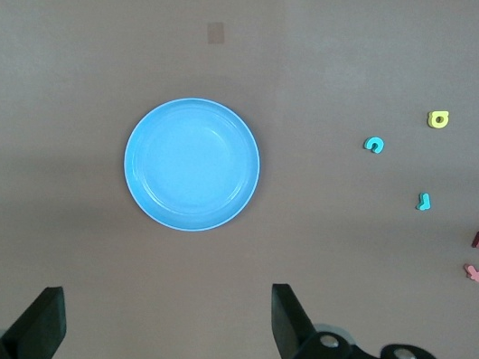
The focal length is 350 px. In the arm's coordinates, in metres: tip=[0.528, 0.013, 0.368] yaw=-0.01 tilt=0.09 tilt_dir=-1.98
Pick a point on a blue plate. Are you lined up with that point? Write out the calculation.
Blue plate: at (192, 161)
Where the gripper would land: (194, 160)
Offset right in the picture ≈ -0.002 m
Offset up in the picture ≈ -0.001 m
Picture right, in the arm's axes = (cos(yaw), sin(yaw)) = (cos(-0.01), sin(-0.01)) = (1.000, -0.010)
Picture up, in the arm's axes = (-sin(yaw), cos(yaw)) = (0.010, 1.000)
Move = offset right × picture right + offset up × picture up = -0.002 × (1.000, -0.010) + (-0.001) × (0.010, 1.000) = (-0.002, -0.001) m
New position = tip + move = (0.528, 0.013) + (-0.002, -0.001) = (0.526, 0.012) m
Length of the move = √((-0.002)² + (-0.001)²) = 0.002 m
Lined up (within 0.02 m)? 0.002 < 0.02, so yes
